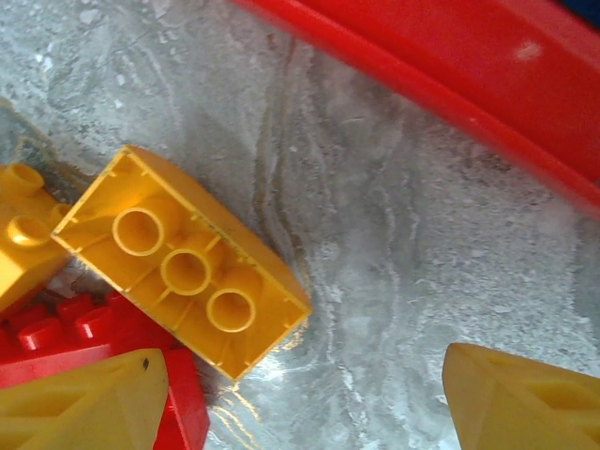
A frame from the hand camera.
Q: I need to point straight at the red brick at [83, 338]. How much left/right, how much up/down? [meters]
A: Left by 0.059 metres and up by 0.004 metres.
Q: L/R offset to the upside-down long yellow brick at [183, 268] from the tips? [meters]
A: Left by 0.033 metres.
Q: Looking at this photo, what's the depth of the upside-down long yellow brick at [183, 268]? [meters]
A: 0.101 metres.
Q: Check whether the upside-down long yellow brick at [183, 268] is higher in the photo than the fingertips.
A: Yes.
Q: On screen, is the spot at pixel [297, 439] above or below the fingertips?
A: Below.
